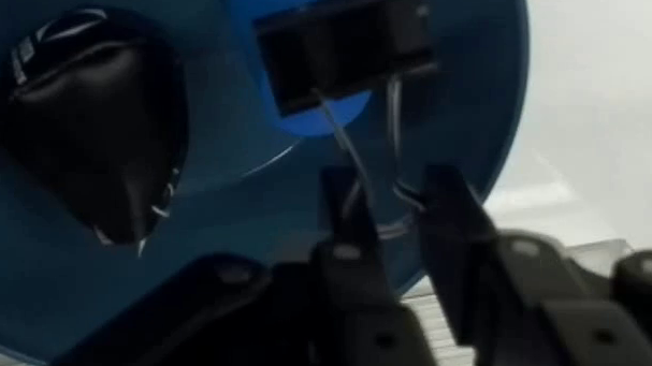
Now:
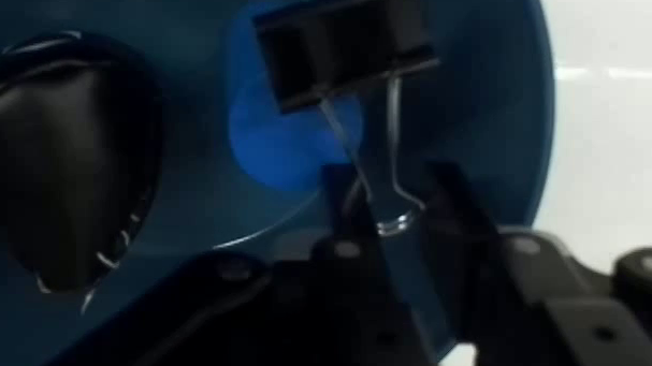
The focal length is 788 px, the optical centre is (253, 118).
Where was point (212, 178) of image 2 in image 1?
[222, 122]
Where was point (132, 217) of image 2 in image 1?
[174, 170]
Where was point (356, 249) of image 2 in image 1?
on the gripper
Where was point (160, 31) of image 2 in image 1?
out of view
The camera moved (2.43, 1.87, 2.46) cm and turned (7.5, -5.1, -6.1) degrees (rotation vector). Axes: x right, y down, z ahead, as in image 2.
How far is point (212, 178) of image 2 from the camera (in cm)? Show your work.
Match in image 1: (222, 122)
Lens distortion: small
Without the rotation = (222, 122) rotated by (-7.5, 5.1, 6.1) degrees = (286, 226)
Disparity in x = 286 − 212 = 74 px
Pixels from centre = 286 − 253 = 33 px
Depth = (focal length × move right − pixels from centre × move ahead) ÷ disparity = (788 × 2.43 − 33 × 2.46) ÷ 74 = (1914.84 − 81.18) ÷ 74 = 1833.66 ÷ 74 = 24.8 cm
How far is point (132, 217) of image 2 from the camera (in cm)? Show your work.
Match in image 1: (174, 170)
Lens distortion: small
Without the rotation = (174, 170) rotated by (-7.5, 5.1, 6.1) degrees = (233, 269)
Disparity in x = 233 − 132 = 101 px
Pixels from centre = 233 − 253 = -20 px
Depth = (focal length × move right − pixels from centre × move ahead) ÷ disparity = (788 × 2.43 − (-20) × 2.46) ÷ 101 = (1914.84 − (-49.2)) ÷ 101 = 1964.04 ÷ 101 = 19.4 cm
